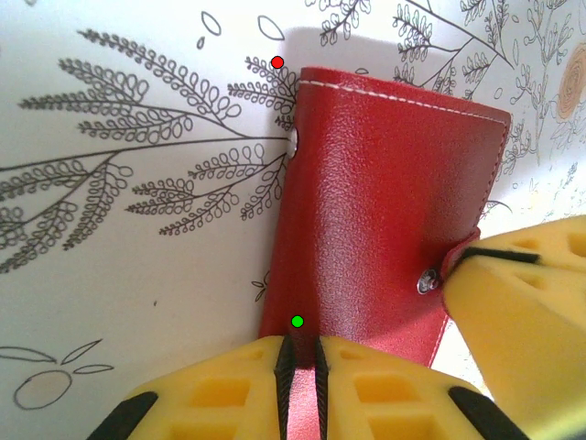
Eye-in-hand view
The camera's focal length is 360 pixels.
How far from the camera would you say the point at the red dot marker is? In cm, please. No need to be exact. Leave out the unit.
8
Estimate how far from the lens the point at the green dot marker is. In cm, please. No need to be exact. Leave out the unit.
9
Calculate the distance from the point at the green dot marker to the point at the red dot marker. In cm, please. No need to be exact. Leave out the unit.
6
